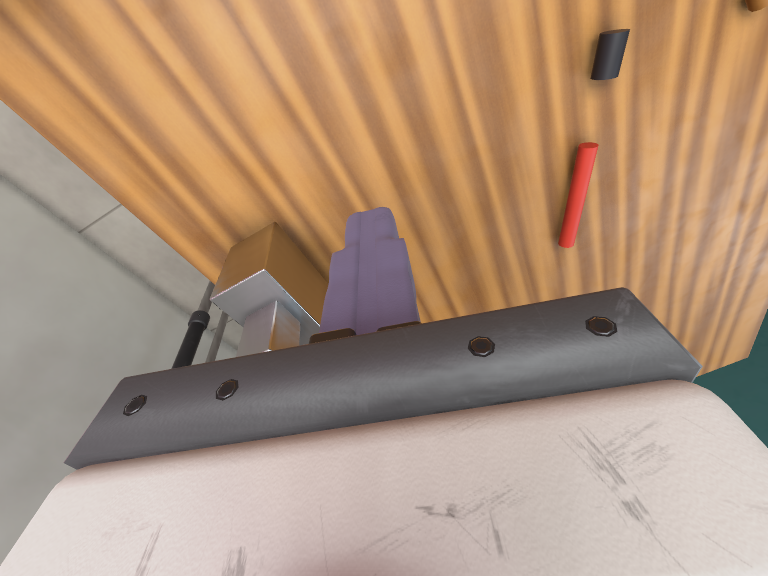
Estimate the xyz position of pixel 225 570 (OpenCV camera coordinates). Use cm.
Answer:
(-2.0, 3.6, 4.2)

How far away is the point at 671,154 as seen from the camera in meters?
0.368

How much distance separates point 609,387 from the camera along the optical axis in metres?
0.051

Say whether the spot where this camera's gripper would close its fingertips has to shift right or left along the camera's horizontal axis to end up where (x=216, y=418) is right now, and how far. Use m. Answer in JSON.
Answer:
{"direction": "left", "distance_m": 0.026}

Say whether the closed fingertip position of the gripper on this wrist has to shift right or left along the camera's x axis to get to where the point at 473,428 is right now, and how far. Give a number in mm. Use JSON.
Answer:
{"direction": "right", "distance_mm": 18}

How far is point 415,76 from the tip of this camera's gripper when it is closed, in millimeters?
208

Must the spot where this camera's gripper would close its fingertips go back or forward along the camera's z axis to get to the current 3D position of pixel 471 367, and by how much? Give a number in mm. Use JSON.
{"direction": "back", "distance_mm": 93}

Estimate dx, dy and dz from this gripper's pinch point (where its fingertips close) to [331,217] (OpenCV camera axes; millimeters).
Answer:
(-52, -49, 202)

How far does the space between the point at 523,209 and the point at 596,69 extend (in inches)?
5.50

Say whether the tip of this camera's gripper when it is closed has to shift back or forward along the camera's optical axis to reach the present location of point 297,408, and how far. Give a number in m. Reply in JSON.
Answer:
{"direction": "back", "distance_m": 0.092}

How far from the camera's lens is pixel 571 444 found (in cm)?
4.4

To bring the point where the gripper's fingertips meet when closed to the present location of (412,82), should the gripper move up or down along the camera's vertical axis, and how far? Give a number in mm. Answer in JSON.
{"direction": "up", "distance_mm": 153}

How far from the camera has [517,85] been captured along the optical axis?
30.1 cm

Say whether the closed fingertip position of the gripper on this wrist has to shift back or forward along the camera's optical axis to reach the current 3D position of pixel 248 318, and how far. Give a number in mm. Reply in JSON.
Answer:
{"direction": "forward", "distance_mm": 147}

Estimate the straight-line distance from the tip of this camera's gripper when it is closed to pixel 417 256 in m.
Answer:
0.254

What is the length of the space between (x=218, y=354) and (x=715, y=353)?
5.413 ft

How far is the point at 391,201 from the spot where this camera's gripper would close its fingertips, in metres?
0.212

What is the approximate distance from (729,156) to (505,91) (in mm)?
301

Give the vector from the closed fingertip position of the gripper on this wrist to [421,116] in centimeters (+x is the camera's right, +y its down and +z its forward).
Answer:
(4.0, -13.2, 15.4)

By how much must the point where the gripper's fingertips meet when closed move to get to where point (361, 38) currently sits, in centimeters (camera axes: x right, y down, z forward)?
(-1.3, -17.3, 11.2)
